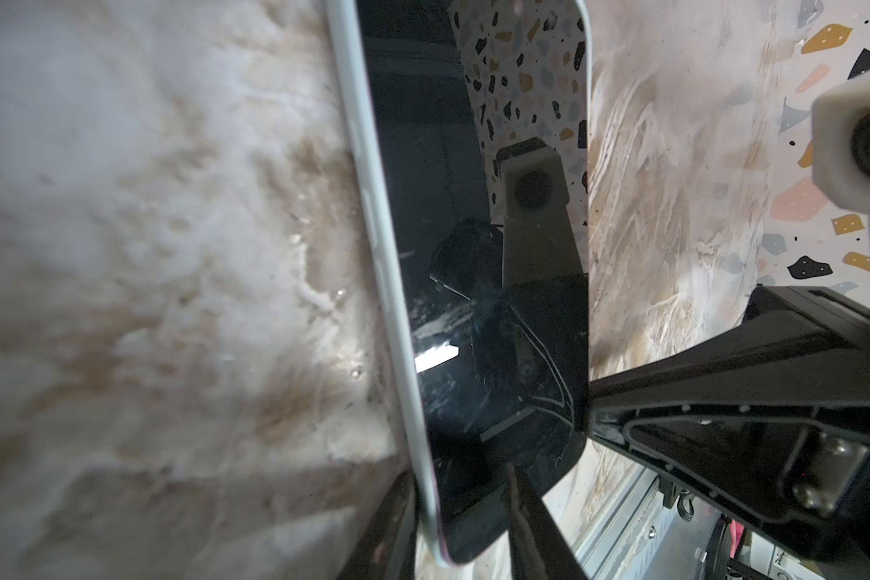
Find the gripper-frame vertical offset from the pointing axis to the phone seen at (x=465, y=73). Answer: 9.8 cm up
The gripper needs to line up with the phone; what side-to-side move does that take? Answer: 0.2 cm right
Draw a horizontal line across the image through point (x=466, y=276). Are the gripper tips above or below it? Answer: Below
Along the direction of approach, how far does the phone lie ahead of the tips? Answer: Roughly 3.6 cm
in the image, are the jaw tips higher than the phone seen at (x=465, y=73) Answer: No
